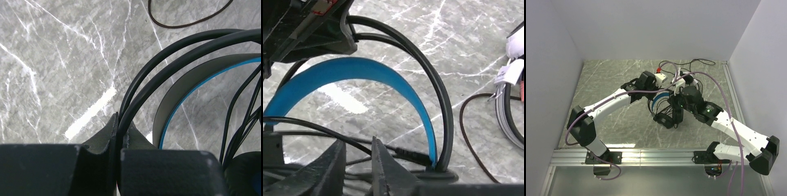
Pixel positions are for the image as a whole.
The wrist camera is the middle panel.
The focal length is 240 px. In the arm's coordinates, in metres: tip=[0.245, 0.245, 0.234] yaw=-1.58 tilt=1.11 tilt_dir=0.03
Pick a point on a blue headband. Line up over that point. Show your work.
Blue headband: at (349, 69)
Spot straight below the gripper: (376, 159)
Offset right in the picture: about -0.013 m
Offset up in the picture: about 0.067 m
Picture right, in the arm's axes = (cos(yaw), sin(yaw)) = (cos(-1.58), sin(-1.58)) = (-0.009, -1.000)
Picture up, in the arm's axes = (-sin(yaw), cos(yaw)) = (1.000, -0.009)
Move = offset right * picture right + offset up * picture up = -0.013 * (-0.009, -1.000) + 0.067 * (1.000, -0.009) = (0.067, 0.012) m
New position = tip + move = (0.245, 0.245) + (0.067, 0.012) = (0.312, 0.257) m
Length of the move = sqrt(0.067^2 + 0.012^2) = 0.068 m
Lined up already (within 0.02 m)? 0.068 >= 0.02, so no
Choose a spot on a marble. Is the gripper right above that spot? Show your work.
Marble: at (472, 133)
Spot straight below the gripper: (376, 159)
Offset right in the picture: about 0.146 m
Offset up in the picture: about 0.039 m
Picture right, in the arm's axes = (cos(yaw), sin(yaw)) = (cos(-1.58), sin(-1.58)) = (-0.009, -1.000)
Picture up, in the arm's axes = (-sin(yaw), cos(yaw)) = (1.000, -0.009)
Move = offset right * picture right + offset up * picture up = 0.146 * (-0.009, -1.000) + 0.039 * (1.000, -0.009) = (0.038, -0.146) m
New position = tip + move = (0.245, 0.245) + (0.038, -0.146) = (0.283, 0.099) m
Length of the move = sqrt(0.038^2 + (-0.146)^2) = 0.151 m
Lined up (within 0.02 m)? 0.151 >= 0.02, so no
